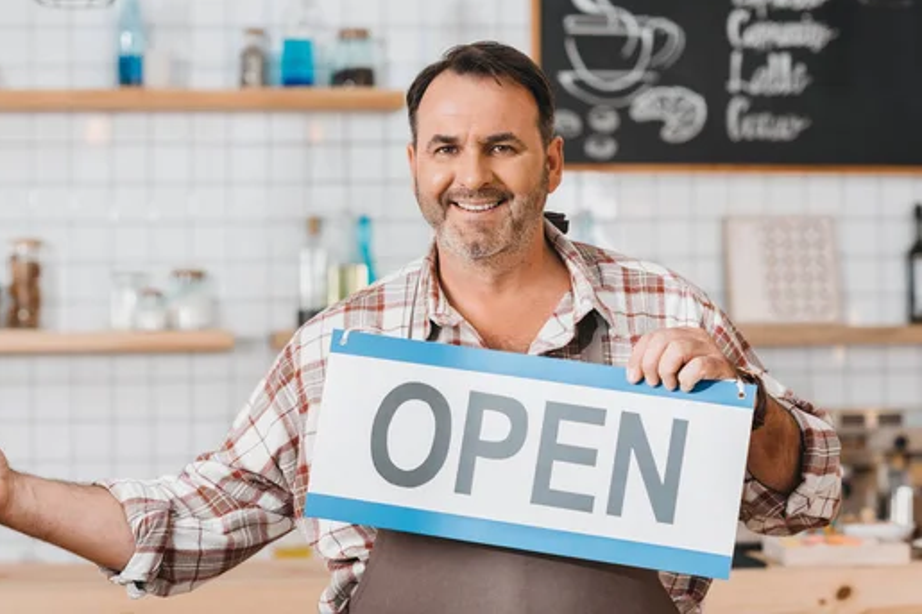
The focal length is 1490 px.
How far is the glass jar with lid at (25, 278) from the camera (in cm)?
377.3
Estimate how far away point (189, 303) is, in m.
3.779
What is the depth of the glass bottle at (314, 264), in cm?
382.8
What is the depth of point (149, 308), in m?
3.736
